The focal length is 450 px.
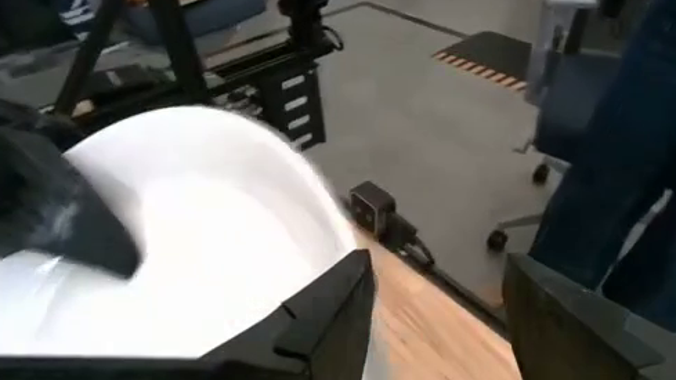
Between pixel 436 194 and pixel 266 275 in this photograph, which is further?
pixel 436 194

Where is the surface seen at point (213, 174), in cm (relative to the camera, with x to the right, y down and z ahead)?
(-4.5, -0.6, 17.0)

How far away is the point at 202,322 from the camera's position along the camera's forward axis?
0.538 feet

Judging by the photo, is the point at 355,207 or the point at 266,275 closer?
the point at 266,275

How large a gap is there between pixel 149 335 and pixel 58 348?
0.137ft

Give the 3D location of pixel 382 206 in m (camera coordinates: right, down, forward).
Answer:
(0.046, 0.017, 0.454)

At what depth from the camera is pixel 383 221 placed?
0.46m

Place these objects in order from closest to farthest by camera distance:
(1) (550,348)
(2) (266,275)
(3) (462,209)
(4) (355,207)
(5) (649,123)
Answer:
(1) (550,348), (2) (266,275), (4) (355,207), (5) (649,123), (3) (462,209)

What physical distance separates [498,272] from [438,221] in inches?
10.05

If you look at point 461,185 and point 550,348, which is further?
point 461,185

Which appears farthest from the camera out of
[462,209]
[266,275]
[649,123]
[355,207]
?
[462,209]

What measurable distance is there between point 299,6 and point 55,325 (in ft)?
2.43

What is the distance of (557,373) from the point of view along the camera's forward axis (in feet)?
0.24

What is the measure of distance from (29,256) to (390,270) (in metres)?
0.30

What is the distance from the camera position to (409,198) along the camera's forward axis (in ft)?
4.90

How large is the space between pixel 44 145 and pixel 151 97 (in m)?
0.66

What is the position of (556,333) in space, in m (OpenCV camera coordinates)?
(0.037, 0.024, 0.072)

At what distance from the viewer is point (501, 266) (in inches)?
48.84

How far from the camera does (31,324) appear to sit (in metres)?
0.19

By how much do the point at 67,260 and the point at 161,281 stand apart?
37 millimetres

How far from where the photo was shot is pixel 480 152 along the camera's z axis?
1.63m

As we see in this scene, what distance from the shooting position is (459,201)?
1.45 metres

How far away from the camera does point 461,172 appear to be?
1.56 metres
